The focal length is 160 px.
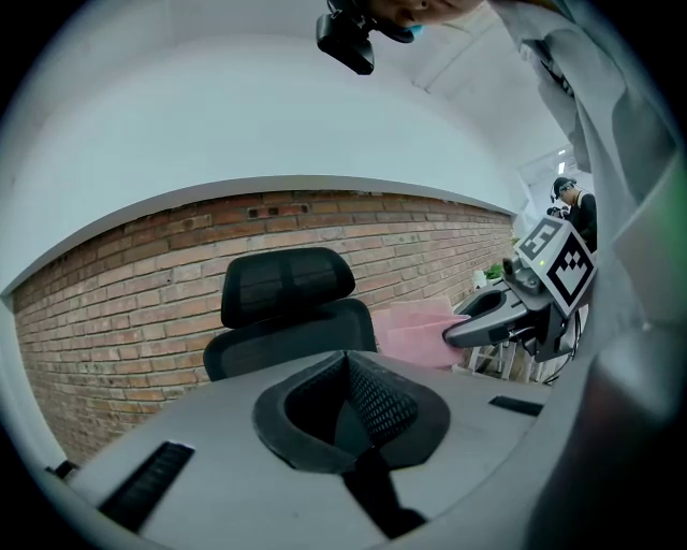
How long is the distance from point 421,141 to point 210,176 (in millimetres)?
1246

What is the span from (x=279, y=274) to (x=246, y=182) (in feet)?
1.201

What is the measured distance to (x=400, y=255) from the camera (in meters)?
0.854

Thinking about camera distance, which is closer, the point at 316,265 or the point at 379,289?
the point at 316,265

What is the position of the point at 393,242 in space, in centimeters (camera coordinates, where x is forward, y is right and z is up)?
(84.3, 26.7, 15.5)

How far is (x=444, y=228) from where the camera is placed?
1.074m

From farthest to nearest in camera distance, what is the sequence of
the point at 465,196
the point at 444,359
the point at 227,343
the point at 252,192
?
the point at 465,196 → the point at 252,192 → the point at 227,343 → the point at 444,359

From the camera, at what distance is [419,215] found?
3.143 feet

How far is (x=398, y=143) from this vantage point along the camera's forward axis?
2.582 feet

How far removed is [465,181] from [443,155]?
0.317 m

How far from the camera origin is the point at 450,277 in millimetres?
1040

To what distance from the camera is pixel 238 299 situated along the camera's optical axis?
35.1 centimetres

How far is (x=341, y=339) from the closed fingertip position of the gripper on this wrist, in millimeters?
481

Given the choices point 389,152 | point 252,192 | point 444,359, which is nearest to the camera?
point 444,359

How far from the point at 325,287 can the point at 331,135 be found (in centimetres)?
68.0

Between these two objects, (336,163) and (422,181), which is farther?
(422,181)

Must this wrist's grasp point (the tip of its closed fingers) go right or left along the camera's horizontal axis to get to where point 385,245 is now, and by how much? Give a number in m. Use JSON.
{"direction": "right", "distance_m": 0.210}

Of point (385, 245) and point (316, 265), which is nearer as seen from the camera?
point (316, 265)

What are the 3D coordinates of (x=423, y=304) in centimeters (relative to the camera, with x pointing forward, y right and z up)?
(19.2, 10.1, -4.3)

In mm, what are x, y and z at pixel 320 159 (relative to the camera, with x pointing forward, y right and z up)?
(578, -95, 453)

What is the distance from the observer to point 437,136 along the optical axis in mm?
985

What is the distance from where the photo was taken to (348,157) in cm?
63.3

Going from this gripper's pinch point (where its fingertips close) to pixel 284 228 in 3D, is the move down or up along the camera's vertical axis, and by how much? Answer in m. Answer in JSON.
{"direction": "up", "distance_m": 0.228}

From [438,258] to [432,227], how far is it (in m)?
0.217

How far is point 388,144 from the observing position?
748 mm

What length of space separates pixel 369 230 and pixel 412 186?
37.4 centimetres

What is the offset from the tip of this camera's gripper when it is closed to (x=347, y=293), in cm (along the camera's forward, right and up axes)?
(42.3, 0.3, -2.2)
